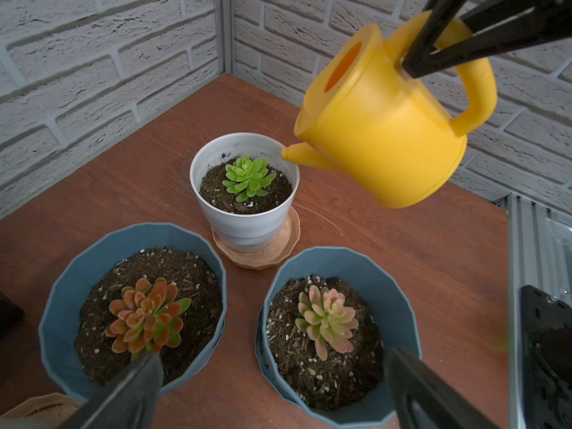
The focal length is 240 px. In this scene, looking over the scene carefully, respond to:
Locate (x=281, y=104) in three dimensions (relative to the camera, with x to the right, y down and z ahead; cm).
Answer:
(-1.2, -24.6, 58.4)

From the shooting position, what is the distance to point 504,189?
549 millimetres

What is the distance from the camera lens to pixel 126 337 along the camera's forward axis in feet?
0.645

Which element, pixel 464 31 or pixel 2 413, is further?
pixel 2 413

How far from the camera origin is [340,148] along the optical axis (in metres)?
0.190

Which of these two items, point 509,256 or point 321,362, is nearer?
point 321,362

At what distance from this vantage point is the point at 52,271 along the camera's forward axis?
12.44 inches

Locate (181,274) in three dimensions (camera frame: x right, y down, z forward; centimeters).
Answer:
(-10.9, 5.9, 24.6)

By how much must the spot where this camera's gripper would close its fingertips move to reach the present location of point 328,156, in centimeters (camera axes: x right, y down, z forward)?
(3.8, -9.8, 11.0)

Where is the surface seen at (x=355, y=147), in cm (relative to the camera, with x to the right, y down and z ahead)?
(5.2, -4.7, 18.7)

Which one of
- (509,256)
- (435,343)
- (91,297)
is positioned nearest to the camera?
(91,297)

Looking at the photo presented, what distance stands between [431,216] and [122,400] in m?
0.522

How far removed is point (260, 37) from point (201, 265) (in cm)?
56.3

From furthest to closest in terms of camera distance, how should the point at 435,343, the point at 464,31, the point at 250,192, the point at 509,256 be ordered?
the point at 509,256 > the point at 435,343 > the point at 250,192 > the point at 464,31

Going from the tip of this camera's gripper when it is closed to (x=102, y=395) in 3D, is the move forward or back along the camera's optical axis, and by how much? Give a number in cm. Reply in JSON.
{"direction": "back", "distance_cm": 2.6}

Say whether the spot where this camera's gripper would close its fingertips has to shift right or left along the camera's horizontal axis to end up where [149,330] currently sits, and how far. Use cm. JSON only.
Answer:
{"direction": "left", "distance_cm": 11.4}

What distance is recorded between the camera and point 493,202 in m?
0.574

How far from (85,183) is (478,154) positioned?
2.485ft

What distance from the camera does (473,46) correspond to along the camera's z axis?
0.141 m

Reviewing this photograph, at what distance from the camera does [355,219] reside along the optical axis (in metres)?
0.438

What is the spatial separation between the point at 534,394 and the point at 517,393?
0.66 inches

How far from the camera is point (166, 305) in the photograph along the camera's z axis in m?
0.217

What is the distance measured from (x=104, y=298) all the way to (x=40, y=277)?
176 mm

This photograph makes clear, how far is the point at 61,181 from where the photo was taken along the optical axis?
386 mm

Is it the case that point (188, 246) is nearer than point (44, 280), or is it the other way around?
point (188, 246)

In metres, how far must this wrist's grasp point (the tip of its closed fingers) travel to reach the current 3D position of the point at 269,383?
0.228

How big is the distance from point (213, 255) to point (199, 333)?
0.221ft
